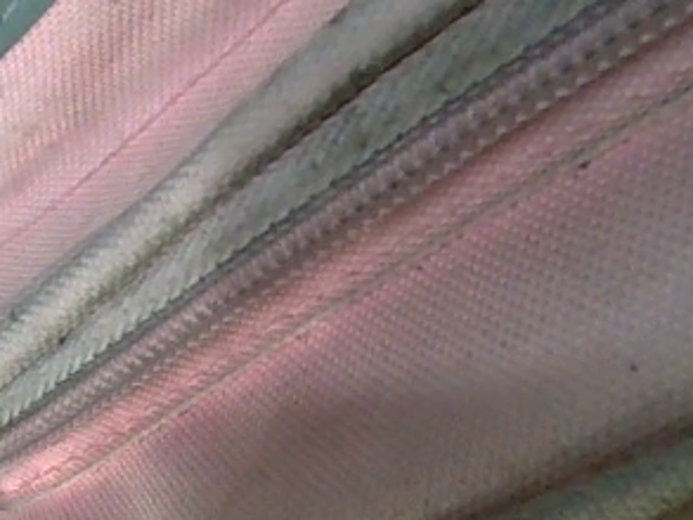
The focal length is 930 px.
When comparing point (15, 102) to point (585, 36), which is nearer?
point (585, 36)

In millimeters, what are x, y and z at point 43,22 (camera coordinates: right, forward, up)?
(-30, 91, 24)

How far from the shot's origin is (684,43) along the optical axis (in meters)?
0.071

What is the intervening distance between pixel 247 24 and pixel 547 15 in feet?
0.087

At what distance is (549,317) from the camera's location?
79 millimetres

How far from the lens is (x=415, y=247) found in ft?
0.269

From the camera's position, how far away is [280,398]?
8.6 centimetres

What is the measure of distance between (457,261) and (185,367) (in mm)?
26

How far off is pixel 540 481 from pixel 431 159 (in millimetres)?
28

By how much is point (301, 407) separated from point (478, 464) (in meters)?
0.017

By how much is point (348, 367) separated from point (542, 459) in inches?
0.73

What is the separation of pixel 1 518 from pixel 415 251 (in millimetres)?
67

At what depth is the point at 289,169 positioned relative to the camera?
8.0cm

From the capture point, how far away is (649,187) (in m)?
0.076

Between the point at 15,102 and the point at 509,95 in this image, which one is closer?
the point at 509,95

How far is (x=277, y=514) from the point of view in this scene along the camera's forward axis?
0.296 ft

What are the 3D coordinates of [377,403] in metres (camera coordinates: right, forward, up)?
(0.003, 0.086, -0.013)

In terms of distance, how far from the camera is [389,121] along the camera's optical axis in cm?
7.7

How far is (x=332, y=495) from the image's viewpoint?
0.288 feet

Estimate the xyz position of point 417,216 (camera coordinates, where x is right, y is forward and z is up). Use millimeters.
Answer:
(6, 79, 4)
